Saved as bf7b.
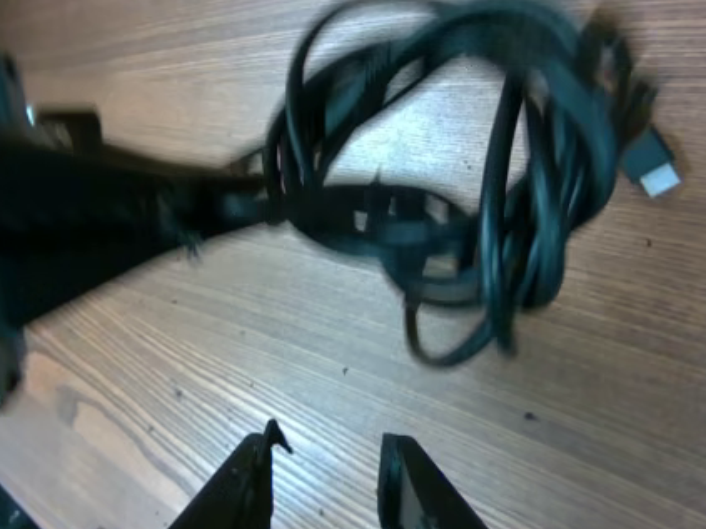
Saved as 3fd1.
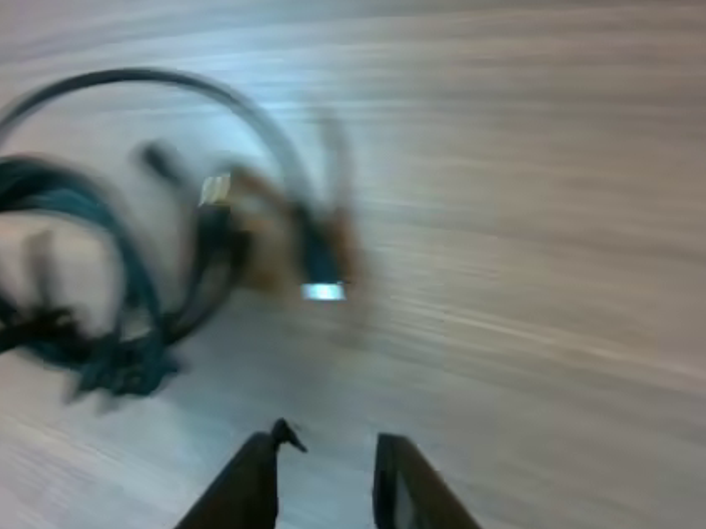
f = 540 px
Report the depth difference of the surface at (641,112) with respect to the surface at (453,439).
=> About -4.2 cm.
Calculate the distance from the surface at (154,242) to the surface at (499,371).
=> About 22.0 cm.
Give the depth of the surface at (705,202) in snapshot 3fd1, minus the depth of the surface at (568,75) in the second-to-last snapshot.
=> 7.2 cm.
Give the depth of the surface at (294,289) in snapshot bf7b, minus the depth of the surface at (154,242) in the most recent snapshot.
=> 5.4 cm.
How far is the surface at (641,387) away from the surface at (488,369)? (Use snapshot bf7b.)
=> About 7.7 cm.
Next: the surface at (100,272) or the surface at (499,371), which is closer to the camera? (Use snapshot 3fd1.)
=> The surface at (499,371).
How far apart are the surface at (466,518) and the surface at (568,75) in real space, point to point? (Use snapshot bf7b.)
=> About 12.1 cm.
